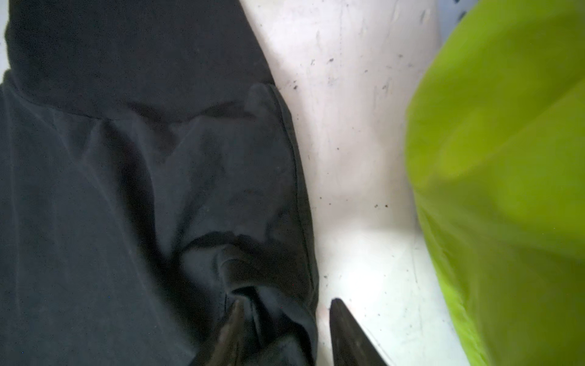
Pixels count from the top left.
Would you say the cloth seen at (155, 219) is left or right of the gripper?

left

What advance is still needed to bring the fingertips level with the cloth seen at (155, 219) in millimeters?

61 millimetres

